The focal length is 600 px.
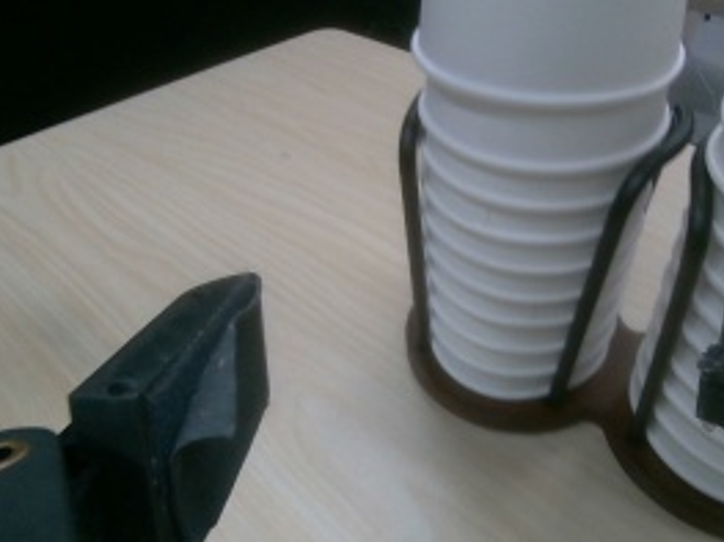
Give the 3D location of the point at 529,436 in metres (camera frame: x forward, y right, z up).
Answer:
(0.256, 0.074, -0.073)

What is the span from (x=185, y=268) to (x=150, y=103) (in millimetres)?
241

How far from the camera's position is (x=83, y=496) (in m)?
0.066

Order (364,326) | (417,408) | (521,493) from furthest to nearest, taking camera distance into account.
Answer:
(364,326), (417,408), (521,493)

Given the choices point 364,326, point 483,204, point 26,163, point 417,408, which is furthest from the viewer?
point 26,163

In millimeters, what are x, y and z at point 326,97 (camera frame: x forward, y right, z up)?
(527, -30, 151)

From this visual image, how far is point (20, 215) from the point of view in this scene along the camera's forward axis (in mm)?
430

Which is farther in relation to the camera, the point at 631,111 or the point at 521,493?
the point at 521,493

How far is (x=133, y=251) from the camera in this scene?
0.389 meters

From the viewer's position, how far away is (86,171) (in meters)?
0.468

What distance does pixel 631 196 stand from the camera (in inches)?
6.94

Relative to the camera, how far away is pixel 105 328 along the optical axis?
339 mm

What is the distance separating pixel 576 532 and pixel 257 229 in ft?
0.854

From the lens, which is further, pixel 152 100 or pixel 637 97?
pixel 152 100

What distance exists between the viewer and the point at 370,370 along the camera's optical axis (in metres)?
0.296

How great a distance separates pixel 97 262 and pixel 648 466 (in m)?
0.326

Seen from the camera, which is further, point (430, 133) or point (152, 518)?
point (430, 133)

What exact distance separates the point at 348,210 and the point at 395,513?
211 millimetres

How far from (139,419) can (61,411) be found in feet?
0.876

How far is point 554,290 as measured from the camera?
0.209 m

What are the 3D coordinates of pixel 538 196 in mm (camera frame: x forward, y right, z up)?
(185, 56, 24)

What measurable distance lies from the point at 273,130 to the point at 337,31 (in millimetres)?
201

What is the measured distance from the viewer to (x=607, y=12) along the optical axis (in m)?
0.151
